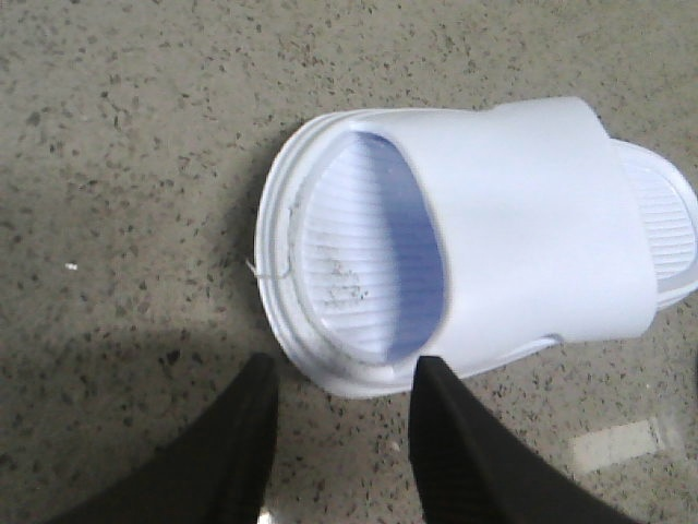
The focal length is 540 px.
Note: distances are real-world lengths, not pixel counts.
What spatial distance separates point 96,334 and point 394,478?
0.103m

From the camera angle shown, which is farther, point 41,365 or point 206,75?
point 206,75

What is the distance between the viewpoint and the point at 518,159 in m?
0.178

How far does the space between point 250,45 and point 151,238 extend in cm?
8.2

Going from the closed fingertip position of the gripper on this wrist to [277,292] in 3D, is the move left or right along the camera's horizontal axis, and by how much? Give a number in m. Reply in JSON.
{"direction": "left", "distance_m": 0.019}

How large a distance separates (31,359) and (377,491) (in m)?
0.108

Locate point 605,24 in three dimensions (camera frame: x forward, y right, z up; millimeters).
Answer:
(335, 158, 133)

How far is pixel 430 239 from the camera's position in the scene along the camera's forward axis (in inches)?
6.62

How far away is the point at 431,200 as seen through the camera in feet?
0.529

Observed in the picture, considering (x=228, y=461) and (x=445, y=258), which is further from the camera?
(x=445, y=258)

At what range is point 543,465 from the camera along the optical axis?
7.7 centimetres

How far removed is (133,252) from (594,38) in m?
0.294

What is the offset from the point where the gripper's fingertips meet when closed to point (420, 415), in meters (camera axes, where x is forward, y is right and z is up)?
(0.003, 0.016, -0.005)

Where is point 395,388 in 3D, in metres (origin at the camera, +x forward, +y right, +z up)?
(0.160, 0.014, -0.044)

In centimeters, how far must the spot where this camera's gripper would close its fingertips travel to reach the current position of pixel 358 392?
4.1

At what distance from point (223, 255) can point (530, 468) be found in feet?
0.382

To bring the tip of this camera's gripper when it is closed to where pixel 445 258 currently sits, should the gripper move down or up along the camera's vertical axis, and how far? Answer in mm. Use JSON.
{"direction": "up", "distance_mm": 28}

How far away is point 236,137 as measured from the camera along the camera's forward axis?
0.597 feet

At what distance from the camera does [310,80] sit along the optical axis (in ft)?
0.673

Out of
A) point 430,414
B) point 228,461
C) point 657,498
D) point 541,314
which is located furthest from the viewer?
point 657,498

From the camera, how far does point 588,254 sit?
172 millimetres

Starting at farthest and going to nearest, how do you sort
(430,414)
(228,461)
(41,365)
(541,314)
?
(541,314) → (41,365) → (430,414) → (228,461)

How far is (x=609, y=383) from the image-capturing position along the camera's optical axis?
9.59 inches

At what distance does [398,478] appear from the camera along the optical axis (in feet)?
0.583

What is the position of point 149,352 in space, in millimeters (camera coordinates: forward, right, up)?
(150, -55, -31)

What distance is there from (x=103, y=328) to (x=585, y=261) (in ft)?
0.471

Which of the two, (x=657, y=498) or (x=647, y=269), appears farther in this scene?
(x=657, y=498)
